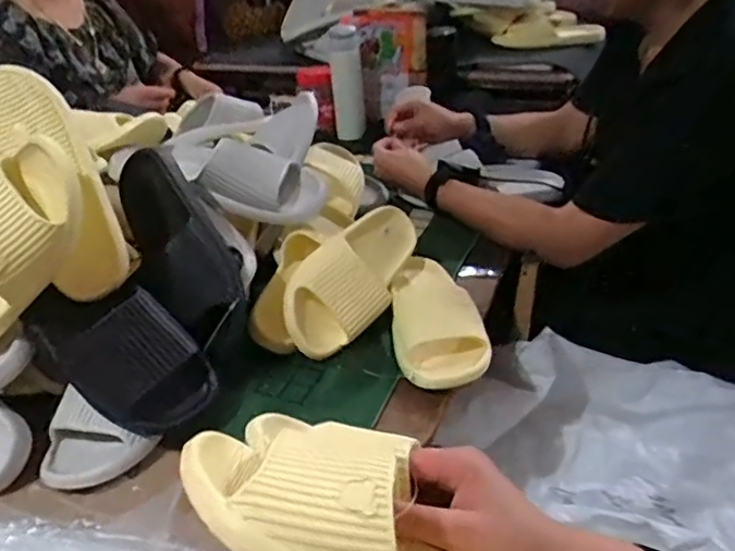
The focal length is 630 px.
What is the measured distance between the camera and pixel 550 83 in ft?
4.923

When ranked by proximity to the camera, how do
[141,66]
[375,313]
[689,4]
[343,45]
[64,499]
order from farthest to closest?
[141,66] → [343,45] → [689,4] → [375,313] → [64,499]

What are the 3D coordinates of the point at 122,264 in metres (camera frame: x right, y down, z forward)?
(-0.256, -0.012, 0.655)

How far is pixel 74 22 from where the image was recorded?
150.3cm

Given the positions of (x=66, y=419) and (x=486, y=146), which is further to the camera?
(x=486, y=146)

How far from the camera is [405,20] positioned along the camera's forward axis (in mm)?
1501

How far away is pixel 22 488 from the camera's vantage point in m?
0.608

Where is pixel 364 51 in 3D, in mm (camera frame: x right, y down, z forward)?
(-8, -522, 1481)

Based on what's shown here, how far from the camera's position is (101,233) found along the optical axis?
2.104ft

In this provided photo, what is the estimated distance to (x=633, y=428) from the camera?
0.967 m

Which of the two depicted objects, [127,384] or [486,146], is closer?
[127,384]

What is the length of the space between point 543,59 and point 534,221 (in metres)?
0.781

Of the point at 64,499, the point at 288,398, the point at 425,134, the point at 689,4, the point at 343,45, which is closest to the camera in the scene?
the point at 64,499

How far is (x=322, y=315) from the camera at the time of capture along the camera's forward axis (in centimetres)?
75.2

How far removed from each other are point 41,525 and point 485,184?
811 mm

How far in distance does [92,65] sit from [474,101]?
917 mm

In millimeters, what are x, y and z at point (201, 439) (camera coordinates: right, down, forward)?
(-102, 101, 386)

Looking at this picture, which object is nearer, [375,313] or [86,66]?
[375,313]

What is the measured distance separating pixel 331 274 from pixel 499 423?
33.0 centimetres

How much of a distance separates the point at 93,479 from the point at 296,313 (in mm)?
277

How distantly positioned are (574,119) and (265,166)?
2.537 ft

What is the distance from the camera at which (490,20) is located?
178.4 centimetres

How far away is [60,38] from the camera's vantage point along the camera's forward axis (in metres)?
1.418
